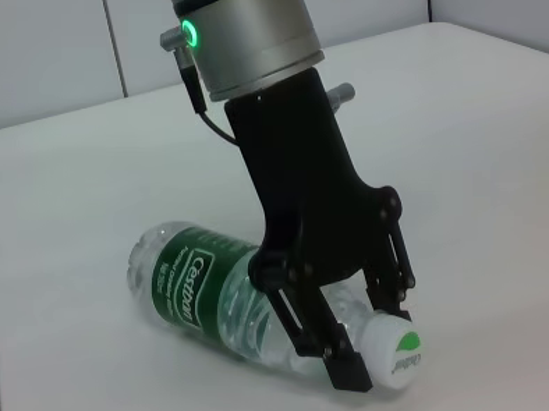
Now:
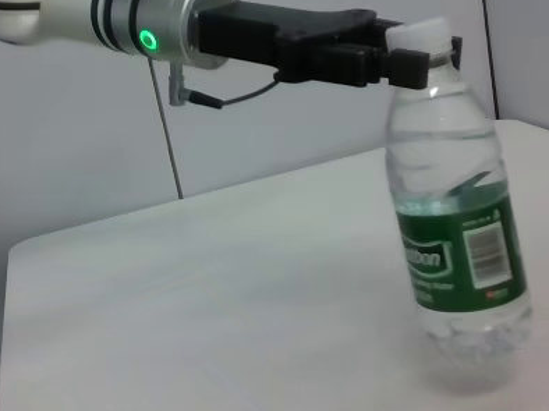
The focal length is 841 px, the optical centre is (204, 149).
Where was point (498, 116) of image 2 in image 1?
[431, 19]
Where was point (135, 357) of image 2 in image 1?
[87, 235]
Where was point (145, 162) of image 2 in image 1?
[90, 60]
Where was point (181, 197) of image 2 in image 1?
[126, 95]
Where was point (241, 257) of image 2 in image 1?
[186, 147]
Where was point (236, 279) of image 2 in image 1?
[181, 167]
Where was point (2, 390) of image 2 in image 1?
out of view
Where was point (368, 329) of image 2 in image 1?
hidden
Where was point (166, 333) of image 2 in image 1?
[115, 214]
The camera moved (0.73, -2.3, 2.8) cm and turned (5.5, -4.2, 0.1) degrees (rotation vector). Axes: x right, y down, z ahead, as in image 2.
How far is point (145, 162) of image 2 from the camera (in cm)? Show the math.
Same point in image 1: (90, 60)
Lens distortion: small
Without the rotation = (90, 60) rotated by (-5.5, 4.2, -0.1) degrees = (153, 142)
Shift in y = 142 - 162 = -20 px
Pixels from centre = 142 - 149 = -7 px
Depth = (focal length · move down - pixels from centre · move ahead) / shift = (841 · (-2.3) - (-7) · 2.8) / (-20) = (-1934.3 - (-19.6)) / (-20) = -1914.7 / (-20) = 95.7 cm
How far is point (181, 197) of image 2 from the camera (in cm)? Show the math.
Same point in image 1: (126, 95)
Lens distortion: small
Without the rotation = (126, 95) rotated by (-5.5, 4.2, -0.1) degrees = (188, 176)
Shift in y = 176 - 197 = -21 px
Pixels from centre = 176 - 149 = 27 px
Depth = (focal length · move down - pixels from centre · move ahead) / shift = (841 · (-2.3) - 27 · 2.8) / (-21) = (-1934.3 - 75.6) / (-21) = -2009.9 / (-21) = 95.7 cm
